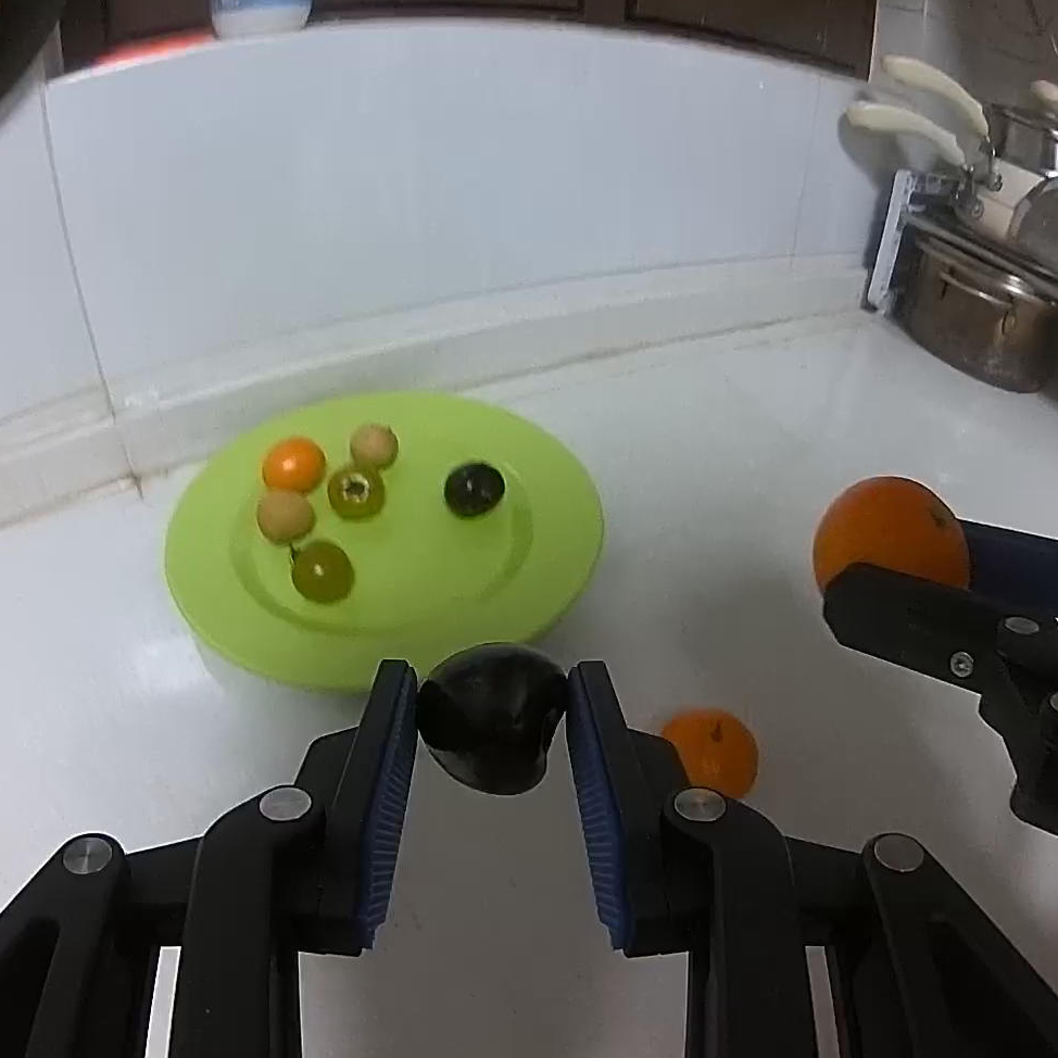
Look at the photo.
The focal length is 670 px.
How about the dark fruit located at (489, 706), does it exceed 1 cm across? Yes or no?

Yes

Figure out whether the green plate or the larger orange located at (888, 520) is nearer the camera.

The larger orange

